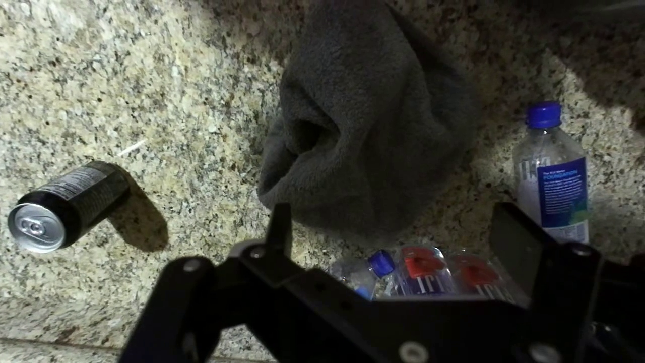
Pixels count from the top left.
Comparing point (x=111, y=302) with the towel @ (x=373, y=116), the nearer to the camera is the towel @ (x=373, y=116).
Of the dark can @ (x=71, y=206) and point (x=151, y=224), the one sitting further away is point (x=151, y=224).
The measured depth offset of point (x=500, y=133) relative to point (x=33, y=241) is 7.3 cm.
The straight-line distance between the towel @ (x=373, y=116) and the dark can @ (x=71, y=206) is 30.9 cm.
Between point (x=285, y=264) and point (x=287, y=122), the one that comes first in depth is point (x=285, y=264).
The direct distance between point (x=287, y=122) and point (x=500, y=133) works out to 25.5 cm.
